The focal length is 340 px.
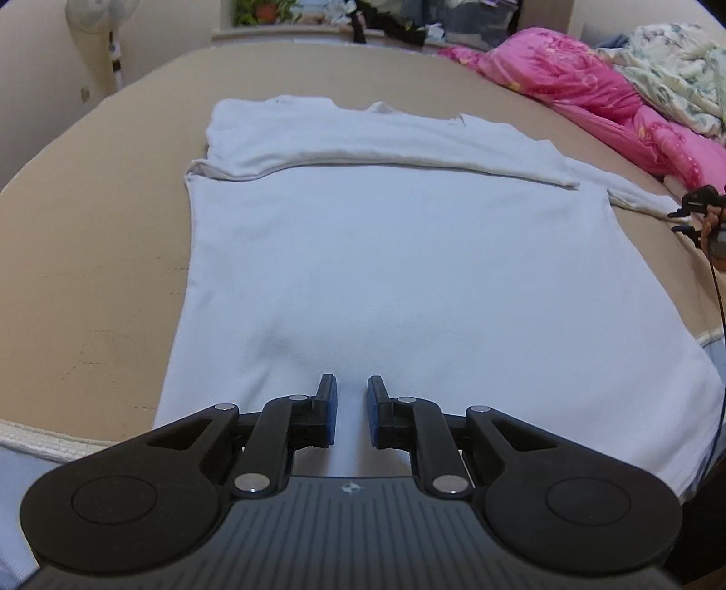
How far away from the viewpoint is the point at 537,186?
346 millimetres

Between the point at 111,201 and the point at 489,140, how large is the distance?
452 millimetres

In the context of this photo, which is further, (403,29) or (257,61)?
(403,29)

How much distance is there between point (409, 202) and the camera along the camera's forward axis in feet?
0.933

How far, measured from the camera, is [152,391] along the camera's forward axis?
0.152 meters

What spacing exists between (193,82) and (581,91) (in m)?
1.218

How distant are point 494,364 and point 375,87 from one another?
658mm

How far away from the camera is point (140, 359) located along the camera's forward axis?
0.163 meters

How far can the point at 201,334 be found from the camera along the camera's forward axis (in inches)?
7.02

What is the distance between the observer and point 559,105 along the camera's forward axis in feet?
2.903

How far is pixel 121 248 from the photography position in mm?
217

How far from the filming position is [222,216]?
0.249m

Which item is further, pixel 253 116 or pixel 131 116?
pixel 131 116

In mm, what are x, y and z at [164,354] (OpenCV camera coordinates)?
(-106, 29, 167)

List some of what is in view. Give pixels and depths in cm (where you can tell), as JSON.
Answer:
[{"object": "pink quilt", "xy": [590, 91], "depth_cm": 79.1}, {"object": "standing fan", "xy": [100, 13]}, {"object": "white long-sleeved shirt", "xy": [386, 254], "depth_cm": 23.9}, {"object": "floral blanket", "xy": [672, 68]}, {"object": "tan mattress", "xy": [91, 227], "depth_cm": 23.1}]

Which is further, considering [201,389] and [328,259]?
[328,259]

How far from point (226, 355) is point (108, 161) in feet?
1.152

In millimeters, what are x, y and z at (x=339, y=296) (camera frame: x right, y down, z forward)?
(-9, -4, 207)
